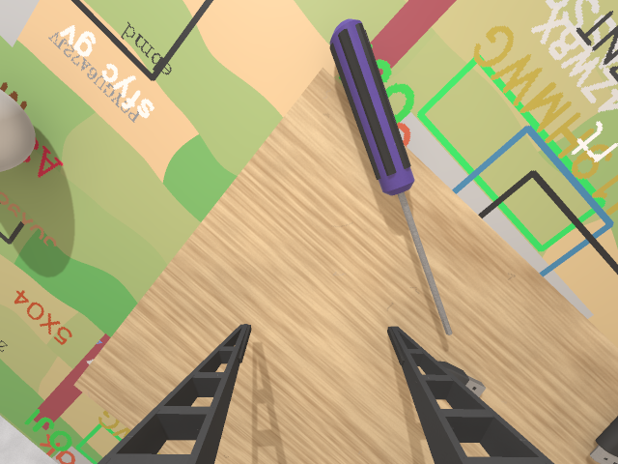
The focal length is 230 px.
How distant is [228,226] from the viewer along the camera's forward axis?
0.445ft

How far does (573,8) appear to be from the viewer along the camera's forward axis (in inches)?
4.10

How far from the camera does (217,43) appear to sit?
0.119 metres

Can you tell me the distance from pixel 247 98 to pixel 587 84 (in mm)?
164

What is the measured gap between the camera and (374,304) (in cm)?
13.6

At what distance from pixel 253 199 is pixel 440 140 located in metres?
0.104

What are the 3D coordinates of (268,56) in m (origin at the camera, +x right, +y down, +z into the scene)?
(-0.021, -0.090, 0.118)

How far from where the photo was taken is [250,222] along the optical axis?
0.134 meters

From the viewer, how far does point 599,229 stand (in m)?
0.119

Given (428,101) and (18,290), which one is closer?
(428,101)

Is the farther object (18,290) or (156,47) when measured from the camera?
(18,290)

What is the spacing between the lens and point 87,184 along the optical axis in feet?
0.456

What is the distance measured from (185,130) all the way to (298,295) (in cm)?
11.4

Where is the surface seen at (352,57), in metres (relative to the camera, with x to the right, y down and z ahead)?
(0.019, -0.075, 0.100)

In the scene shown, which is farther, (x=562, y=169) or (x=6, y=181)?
(x=6, y=181)

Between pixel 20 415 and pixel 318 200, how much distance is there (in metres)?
0.279

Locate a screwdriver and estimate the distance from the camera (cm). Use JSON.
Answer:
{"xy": [378, 128], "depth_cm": 10.4}

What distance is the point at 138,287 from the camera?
0.487 feet
